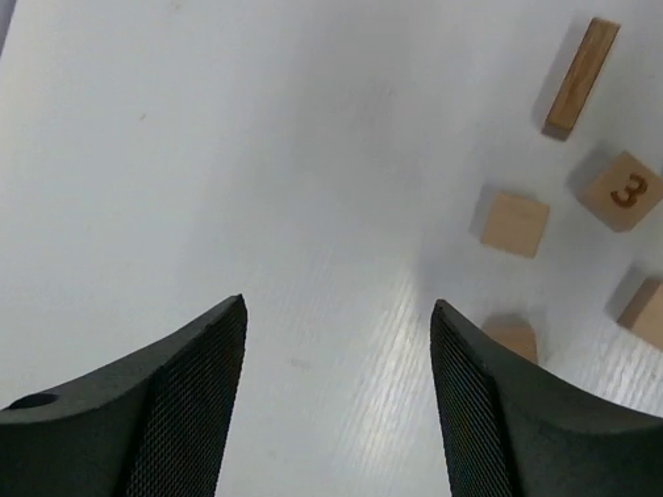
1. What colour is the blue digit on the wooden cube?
It's not blue; it's dark brown.
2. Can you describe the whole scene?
Two dark gripper fingers reach in from the bottom of the view over a smooth, whitish surface. Small wooden cubes and one long, thin wooden block are scattered on the right side, and one cube has the number 3 on it. The left side of the surface is mostly empty.
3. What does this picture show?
A black two-fingered gripper is held over a pale surface with several wooden blocks on the right, one of them marked with a 3.
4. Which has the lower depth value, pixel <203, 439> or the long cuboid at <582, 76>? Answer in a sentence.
Pixel <203, 439> is closest.
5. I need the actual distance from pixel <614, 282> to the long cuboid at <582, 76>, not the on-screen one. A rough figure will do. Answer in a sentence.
The distance is about 4 in.
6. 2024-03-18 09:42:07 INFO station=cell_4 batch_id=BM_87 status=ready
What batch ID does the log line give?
BM_87
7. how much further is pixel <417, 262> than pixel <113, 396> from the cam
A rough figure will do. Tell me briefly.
Around 9 in, I think.
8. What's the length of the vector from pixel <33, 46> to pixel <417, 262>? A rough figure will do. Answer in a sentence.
That's roughly 14 in.
